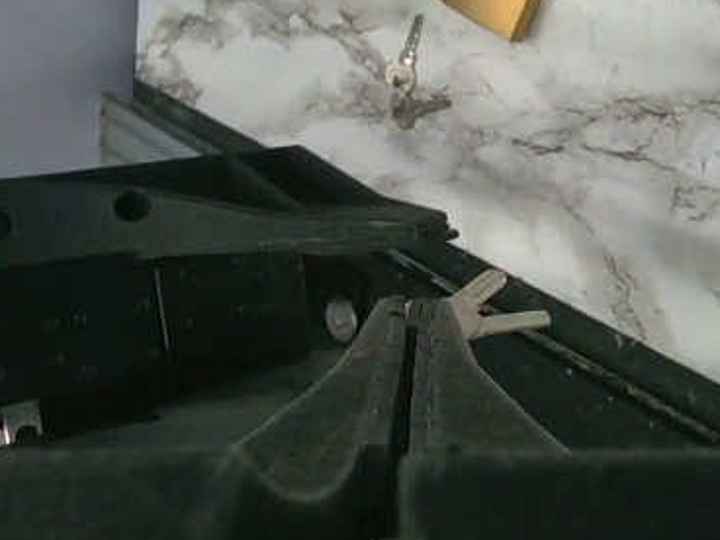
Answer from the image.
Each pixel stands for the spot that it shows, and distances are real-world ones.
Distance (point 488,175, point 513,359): 9.7 cm.
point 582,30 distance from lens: 32.8 cm.
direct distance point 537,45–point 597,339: 14.2 cm.
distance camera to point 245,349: 25.2 cm.
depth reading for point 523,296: 38.5 cm.
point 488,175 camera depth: 38.8 cm.
